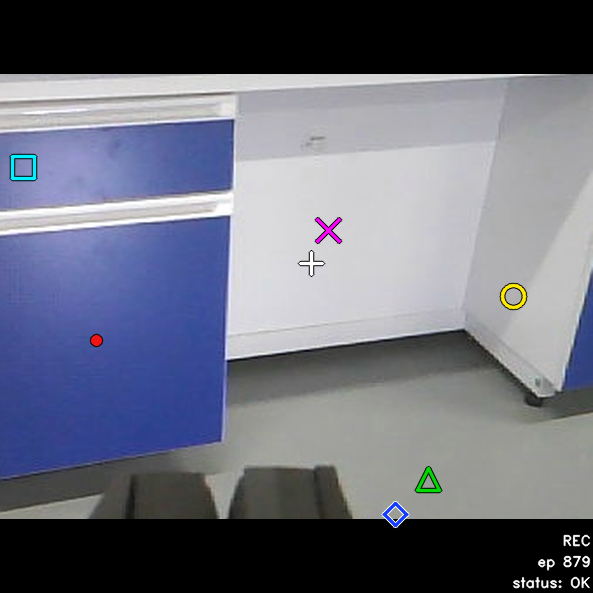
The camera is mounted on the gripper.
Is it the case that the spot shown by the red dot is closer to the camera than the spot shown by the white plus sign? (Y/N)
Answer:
Y
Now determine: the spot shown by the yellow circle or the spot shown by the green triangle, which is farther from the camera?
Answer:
the spot shown by the yellow circle
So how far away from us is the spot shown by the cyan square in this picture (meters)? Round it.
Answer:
about 1.1 m
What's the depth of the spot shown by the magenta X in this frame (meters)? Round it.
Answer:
about 1.8 m
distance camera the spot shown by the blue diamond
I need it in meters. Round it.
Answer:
about 1.5 m
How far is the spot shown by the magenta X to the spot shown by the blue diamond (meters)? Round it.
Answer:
about 0.6 m
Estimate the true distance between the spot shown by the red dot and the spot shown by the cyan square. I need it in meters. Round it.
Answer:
about 0.3 m
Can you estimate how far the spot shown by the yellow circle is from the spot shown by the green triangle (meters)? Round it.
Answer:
about 0.5 m
